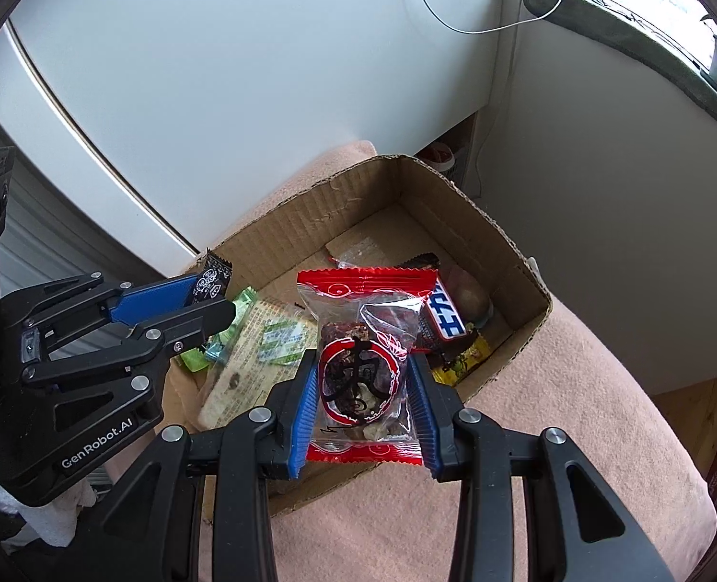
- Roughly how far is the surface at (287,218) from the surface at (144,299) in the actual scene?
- My estimate is 12.0 centimeters.
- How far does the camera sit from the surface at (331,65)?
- 23.4 centimeters from the camera.
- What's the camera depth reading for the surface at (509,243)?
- The depth is 16.4 centimeters.
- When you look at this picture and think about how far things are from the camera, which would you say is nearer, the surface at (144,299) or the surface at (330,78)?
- I'd say the surface at (144,299).
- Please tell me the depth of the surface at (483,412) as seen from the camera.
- 18.4 centimeters or so.
